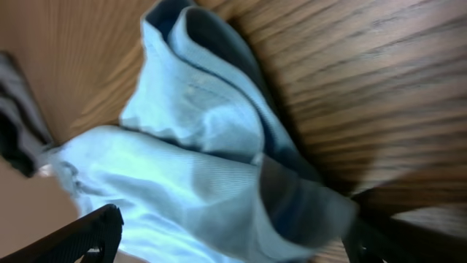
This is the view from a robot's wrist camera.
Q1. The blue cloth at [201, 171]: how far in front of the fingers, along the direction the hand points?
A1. 0.035 m.

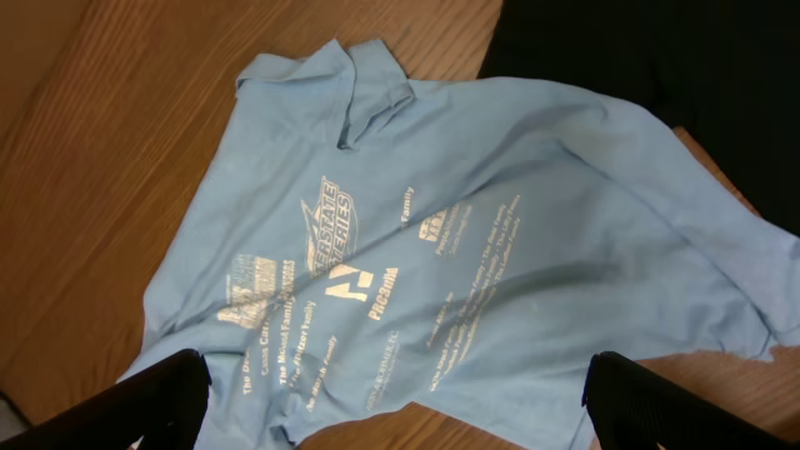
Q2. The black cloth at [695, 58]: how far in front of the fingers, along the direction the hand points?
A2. 0.261 m.

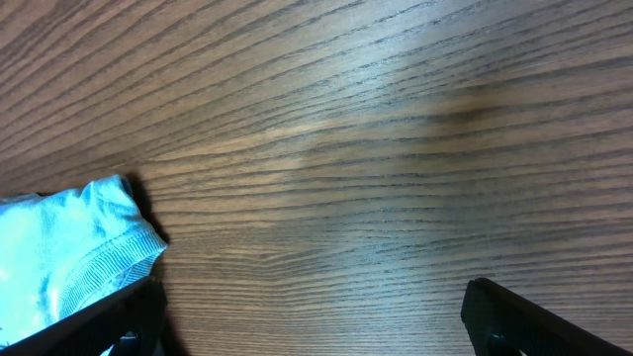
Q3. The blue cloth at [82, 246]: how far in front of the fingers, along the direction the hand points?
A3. 0.087 m.

